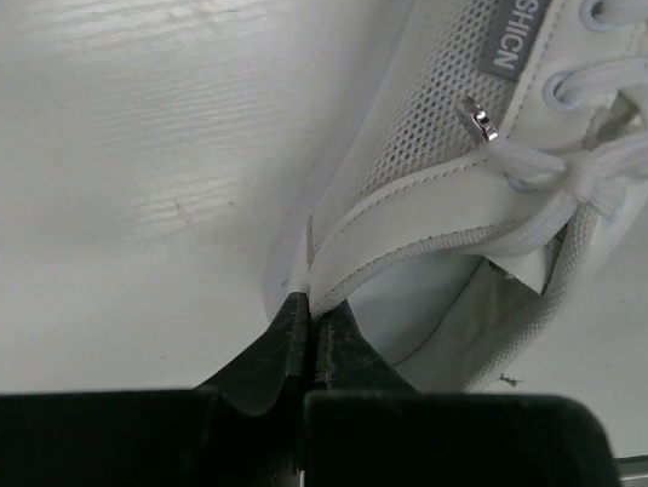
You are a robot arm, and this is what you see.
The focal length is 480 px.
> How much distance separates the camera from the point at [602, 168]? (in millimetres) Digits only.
116
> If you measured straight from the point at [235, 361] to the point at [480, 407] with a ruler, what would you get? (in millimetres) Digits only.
66
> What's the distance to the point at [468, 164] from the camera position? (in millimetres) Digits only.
124
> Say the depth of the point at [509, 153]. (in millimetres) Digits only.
119
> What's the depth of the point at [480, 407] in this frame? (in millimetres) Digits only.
32
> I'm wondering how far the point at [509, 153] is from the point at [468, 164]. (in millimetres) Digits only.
11
